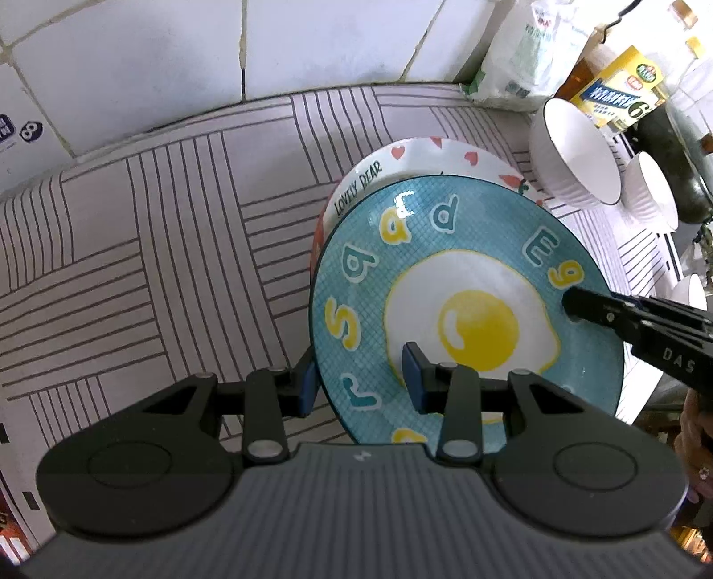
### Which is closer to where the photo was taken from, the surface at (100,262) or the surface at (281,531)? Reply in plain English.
Weighing the surface at (100,262) against the surface at (281,531) for camera distance, the nearer is the surface at (281,531).

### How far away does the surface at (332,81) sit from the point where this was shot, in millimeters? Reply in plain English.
The surface at (332,81) appears at a camera distance of 253mm.

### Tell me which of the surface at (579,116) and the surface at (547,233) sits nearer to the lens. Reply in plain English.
Checking the surface at (579,116) against the surface at (547,233), the one with less depth is the surface at (547,233).

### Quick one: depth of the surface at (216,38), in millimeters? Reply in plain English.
The z-distance from the camera to the surface at (216,38) is 161mm.

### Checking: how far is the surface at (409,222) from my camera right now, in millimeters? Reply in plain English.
The camera is separated from the surface at (409,222) by 191mm.

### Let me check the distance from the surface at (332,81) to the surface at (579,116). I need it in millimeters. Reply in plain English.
The vector from the surface at (332,81) to the surface at (579,116) has a length of 263mm.

